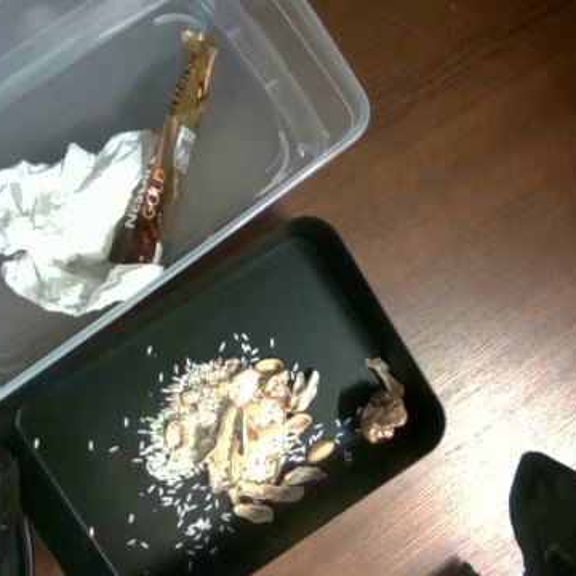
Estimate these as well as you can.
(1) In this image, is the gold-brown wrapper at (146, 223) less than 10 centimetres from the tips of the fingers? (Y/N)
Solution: N
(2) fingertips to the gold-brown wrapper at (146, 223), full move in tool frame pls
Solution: left: 7.5 centimetres / down: 3.0 centimetres / forward: 24.7 centimetres
